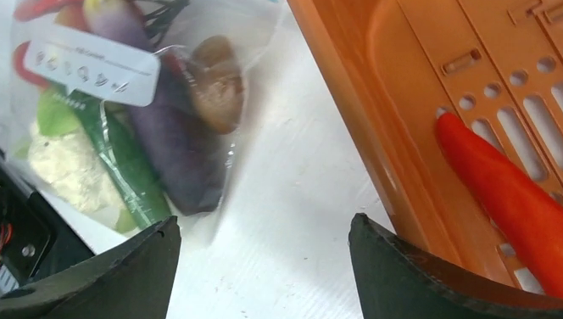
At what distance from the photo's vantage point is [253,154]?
1.036ft

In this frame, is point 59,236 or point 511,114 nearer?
point 511,114

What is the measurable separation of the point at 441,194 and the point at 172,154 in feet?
0.639

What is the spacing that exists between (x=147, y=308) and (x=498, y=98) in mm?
241

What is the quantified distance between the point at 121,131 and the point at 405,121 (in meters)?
0.204

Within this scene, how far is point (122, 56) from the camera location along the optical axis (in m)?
0.247

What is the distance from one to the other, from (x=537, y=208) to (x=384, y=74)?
0.127 meters

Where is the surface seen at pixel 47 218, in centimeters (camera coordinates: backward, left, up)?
(-40.5, 27.4, -6.8)

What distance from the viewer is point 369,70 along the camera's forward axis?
26.3 cm

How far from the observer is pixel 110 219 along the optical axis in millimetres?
299

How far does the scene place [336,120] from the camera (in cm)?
29.2

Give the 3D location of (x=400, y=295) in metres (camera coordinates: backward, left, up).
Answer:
(-0.092, -0.030, -0.035)

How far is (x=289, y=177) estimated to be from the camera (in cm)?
30.2

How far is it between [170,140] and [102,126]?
0.050 m

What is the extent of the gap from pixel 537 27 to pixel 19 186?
1.726 feet

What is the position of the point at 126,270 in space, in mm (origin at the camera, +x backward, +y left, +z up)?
(-88, 39, -28)

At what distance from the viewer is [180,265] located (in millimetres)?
333

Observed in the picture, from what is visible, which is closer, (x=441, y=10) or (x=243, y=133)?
(x=441, y=10)

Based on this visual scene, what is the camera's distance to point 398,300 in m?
0.093

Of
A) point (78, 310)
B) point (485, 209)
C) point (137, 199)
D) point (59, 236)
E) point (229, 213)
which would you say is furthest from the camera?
point (59, 236)

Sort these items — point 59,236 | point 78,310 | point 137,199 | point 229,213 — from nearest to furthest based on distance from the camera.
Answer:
point 78,310 < point 137,199 < point 229,213 < point 59,236

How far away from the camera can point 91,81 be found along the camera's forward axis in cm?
25.2

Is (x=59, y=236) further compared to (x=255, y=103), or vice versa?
(x=59, y=236)
